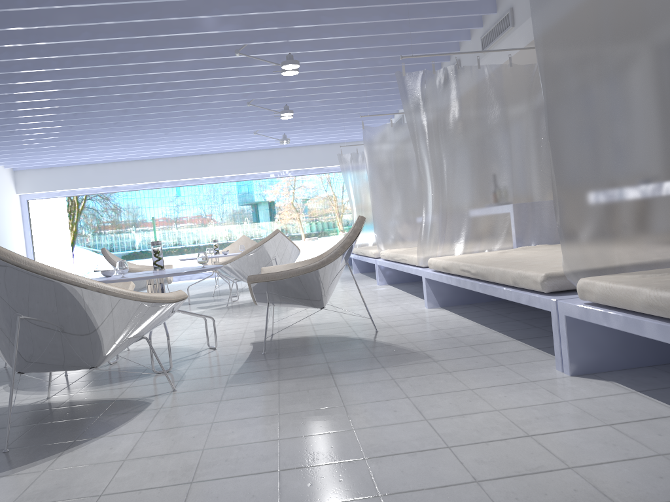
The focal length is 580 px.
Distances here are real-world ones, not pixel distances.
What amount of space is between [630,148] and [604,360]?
87cm

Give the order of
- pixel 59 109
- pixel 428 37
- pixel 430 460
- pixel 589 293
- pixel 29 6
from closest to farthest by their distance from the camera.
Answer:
pixel 430 460, pixel 589 293, pixel 29 6, pixel 428 37, pixel 59 109

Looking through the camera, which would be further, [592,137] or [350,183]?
[350,183]

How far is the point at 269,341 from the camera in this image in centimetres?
378

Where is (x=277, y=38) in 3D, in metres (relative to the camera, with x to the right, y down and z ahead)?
(-0.53, -1.94, 5.29)

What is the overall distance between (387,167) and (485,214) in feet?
7.60

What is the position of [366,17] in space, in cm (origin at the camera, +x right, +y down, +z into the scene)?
(27, -202, 502)

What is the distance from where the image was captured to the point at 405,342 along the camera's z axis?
3.30m

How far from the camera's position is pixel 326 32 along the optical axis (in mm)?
5339

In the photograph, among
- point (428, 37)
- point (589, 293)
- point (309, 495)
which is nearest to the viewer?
point (309, 495)

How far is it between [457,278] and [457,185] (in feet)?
3.82

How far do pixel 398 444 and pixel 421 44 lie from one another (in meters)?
4.88

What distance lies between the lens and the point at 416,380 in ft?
8.13

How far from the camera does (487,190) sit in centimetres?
462

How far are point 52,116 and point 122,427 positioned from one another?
6.40m

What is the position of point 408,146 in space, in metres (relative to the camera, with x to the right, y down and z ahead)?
(0.86, -1.23, 6.79)

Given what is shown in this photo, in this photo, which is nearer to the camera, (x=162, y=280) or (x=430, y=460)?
(x=430, y=460)

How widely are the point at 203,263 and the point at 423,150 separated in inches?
80.6

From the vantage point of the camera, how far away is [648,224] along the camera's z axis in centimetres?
240

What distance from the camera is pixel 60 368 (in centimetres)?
237

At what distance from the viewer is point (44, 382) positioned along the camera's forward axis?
127 inches

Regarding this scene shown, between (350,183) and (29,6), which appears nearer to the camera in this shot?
(29,6)

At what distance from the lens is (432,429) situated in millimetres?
1873
